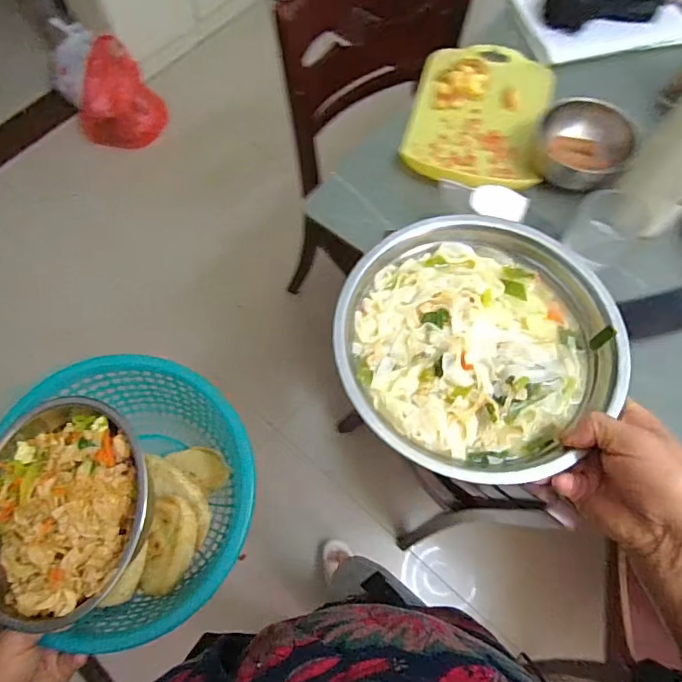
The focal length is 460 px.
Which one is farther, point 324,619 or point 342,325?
point 342,325

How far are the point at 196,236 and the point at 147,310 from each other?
0.338m

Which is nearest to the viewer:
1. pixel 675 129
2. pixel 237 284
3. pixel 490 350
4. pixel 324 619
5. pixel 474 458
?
pixel 324 619

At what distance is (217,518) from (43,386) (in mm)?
226

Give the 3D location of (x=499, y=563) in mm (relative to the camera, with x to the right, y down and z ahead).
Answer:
(426, 618, 1252)

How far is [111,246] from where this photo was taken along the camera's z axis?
1.738 metres

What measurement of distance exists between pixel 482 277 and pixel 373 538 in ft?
3.929

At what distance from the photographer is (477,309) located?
40.0 cm

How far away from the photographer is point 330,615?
294 mm

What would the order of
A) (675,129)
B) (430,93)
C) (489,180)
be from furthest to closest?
(430,93), (489,180), (675,129)

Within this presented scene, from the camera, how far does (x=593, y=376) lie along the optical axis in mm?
396

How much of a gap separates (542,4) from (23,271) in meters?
1.747

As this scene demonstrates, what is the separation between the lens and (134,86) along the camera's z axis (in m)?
1.816

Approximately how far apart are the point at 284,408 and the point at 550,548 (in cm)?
84.5

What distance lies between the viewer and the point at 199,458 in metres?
0.481

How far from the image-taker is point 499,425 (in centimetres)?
37.0

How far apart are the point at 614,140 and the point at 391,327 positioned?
659 mm

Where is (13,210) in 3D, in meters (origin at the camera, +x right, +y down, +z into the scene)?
(-1.199, -0.461, 1.640)

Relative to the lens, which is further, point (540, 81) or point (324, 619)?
point (540, 81)

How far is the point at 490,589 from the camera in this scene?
1243mm

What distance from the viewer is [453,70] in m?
0.953

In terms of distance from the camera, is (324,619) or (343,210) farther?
(343,210)

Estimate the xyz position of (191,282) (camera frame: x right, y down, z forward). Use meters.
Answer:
(-0.578, -0.206, 1.749)
